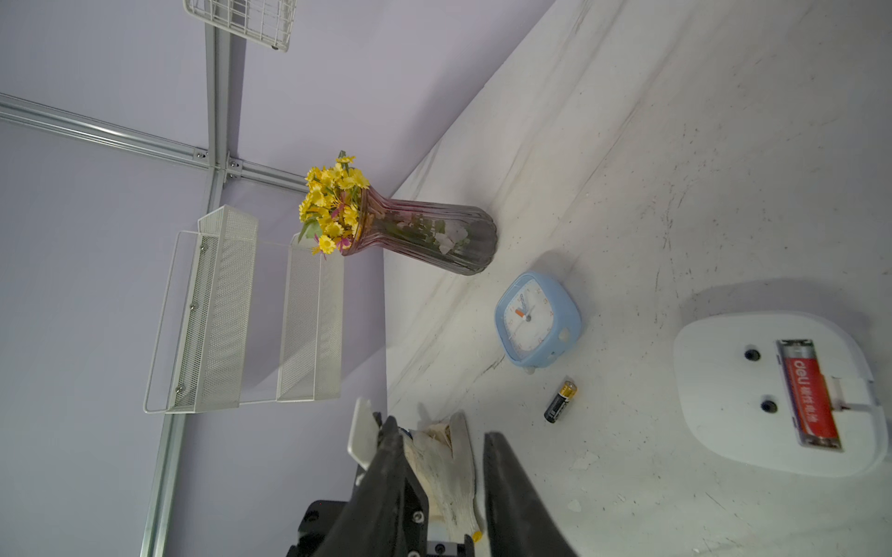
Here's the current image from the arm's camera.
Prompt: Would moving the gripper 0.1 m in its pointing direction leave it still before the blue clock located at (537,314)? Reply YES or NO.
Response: YES.

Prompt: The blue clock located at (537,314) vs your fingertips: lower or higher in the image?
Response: Higher.

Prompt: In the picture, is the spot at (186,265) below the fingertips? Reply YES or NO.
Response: NO.

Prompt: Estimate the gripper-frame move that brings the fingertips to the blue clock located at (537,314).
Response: 10.9 cm to the right, 11.3 cm down, 24.0 cm forward.

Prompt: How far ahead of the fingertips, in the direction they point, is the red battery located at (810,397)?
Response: ~7.2 cm.

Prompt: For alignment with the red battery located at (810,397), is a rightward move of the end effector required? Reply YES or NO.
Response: YES.

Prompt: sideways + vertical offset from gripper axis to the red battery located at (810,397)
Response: 21.6 cm to the right, 5.6 cm down.

